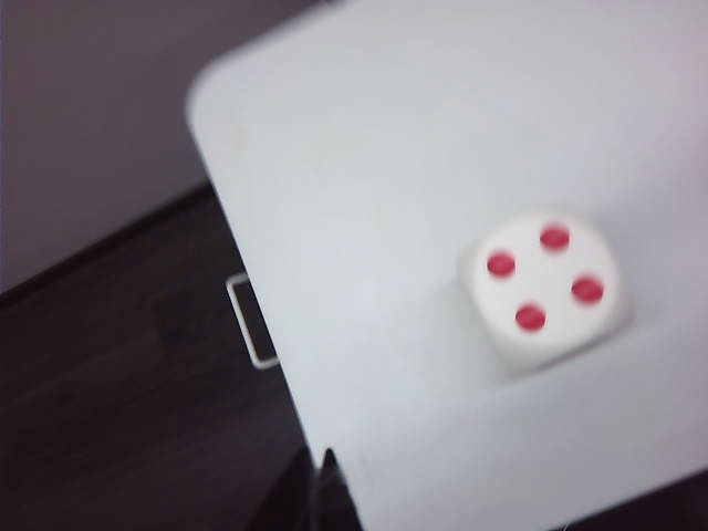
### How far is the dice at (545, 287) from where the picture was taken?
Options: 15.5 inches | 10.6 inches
10.6 inches

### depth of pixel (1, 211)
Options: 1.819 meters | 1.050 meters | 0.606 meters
1.050 meters

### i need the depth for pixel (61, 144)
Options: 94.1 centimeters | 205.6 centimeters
94.1 centimeters

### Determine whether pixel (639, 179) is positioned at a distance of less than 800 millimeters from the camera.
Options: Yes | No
Yes

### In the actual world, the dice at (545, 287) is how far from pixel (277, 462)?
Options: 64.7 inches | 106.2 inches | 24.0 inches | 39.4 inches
39.4 inches

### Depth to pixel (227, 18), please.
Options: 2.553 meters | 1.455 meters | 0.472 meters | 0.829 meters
0.829 meters

